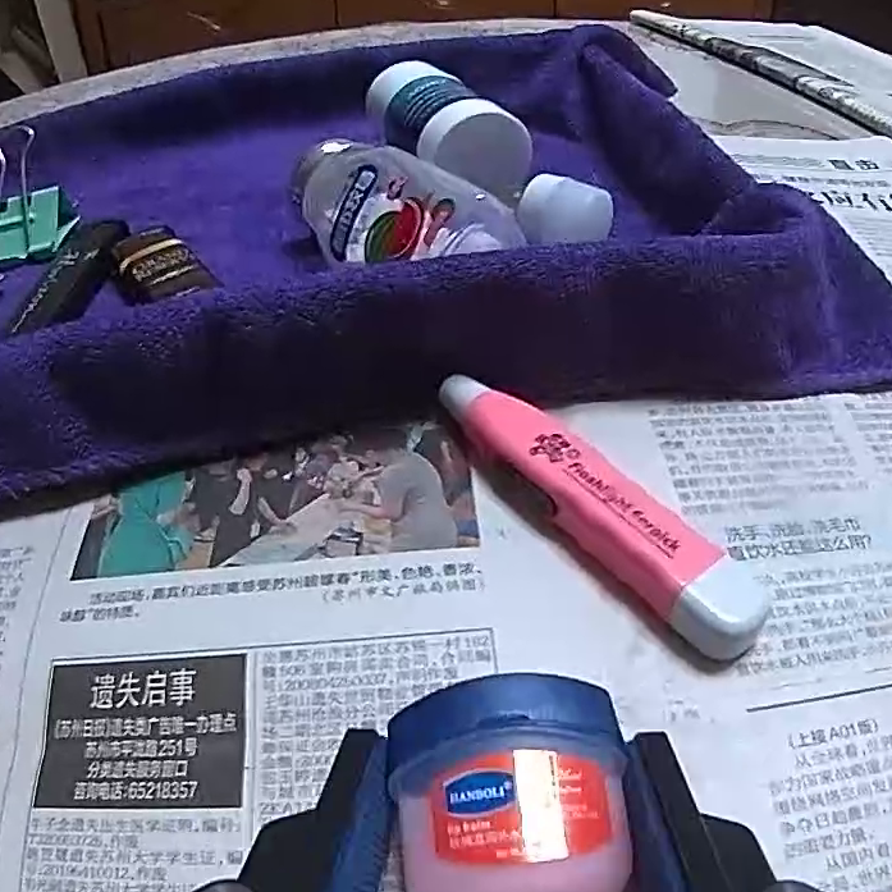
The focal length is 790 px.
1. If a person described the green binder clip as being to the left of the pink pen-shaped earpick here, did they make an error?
no
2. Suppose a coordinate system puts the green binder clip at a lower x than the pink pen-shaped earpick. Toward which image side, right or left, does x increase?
right
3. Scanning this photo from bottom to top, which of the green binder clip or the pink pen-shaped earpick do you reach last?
the green binder clip
